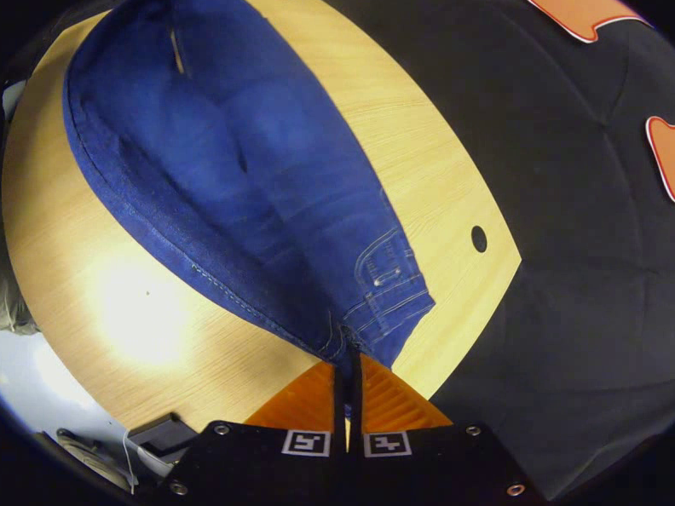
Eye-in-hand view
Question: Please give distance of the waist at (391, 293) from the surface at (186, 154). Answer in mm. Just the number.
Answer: 278

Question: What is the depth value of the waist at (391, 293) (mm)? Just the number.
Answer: 313

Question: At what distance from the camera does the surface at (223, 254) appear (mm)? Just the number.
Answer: 222

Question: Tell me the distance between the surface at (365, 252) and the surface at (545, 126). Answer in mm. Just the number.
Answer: 375

